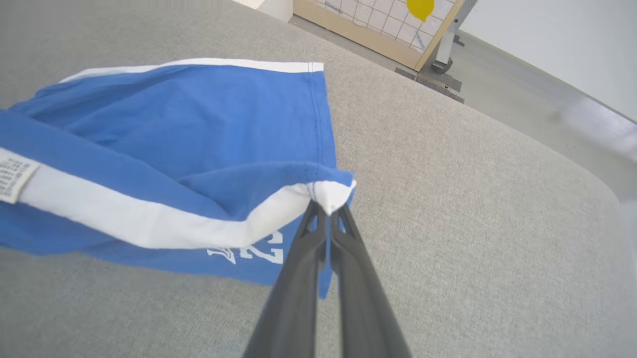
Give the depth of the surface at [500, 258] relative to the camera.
0.252 m
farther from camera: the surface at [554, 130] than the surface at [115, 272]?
yes
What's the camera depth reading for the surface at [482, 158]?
0.297 m
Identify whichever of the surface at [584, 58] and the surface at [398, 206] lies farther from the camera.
the surface at [584, 58]
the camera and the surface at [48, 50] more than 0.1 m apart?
yes
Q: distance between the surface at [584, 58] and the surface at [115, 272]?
1.182 m
